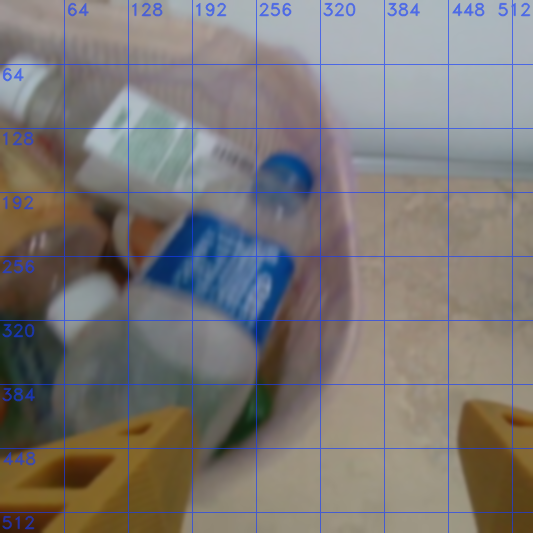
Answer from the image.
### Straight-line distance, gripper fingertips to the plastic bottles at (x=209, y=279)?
80 mm

